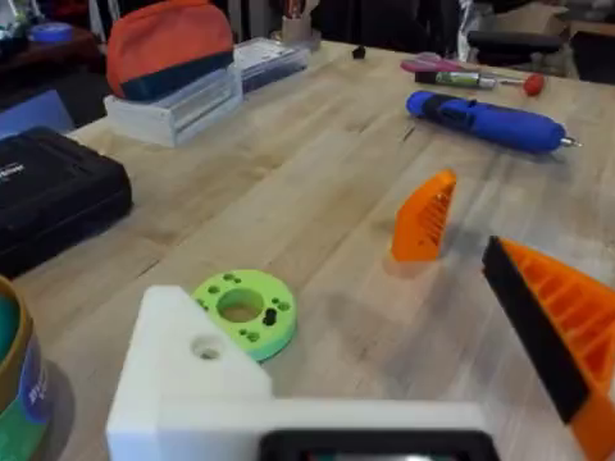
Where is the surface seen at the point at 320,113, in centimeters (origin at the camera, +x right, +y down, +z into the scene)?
(1.9, -17.7, 71.3)

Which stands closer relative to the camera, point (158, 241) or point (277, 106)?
point (158, 241)

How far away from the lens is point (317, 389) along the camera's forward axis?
332 mm

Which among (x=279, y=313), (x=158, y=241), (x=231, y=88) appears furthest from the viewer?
(x=231, y=88)

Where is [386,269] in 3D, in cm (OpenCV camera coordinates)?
(7.2, 3.6, 43.7)

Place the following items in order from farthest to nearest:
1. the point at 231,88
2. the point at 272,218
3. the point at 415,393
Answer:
the point at 231,88 → the point at 272,218 → the point at 415,393

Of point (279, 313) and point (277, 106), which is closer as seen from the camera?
point (279, 313)

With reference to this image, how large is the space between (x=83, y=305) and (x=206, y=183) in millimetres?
213

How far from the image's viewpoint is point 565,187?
0.559 metres

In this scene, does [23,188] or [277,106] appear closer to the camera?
[23,188]

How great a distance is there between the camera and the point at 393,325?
1.255ft

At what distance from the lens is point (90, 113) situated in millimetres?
2564

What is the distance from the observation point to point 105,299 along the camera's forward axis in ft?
1.290

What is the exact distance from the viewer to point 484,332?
38.1cm

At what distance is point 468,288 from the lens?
420 mm

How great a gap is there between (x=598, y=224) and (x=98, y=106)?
8.919 feet

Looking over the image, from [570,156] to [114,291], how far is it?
56.5 cm

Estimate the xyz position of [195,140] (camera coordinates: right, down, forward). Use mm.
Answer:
(-156, -125, 637)

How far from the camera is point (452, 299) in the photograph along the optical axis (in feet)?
1.342

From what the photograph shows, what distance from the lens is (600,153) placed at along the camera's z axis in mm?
625

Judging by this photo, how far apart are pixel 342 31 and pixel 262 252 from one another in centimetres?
144.6

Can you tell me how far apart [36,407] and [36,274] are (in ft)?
0.638

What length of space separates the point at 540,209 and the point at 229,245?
0.332 metres
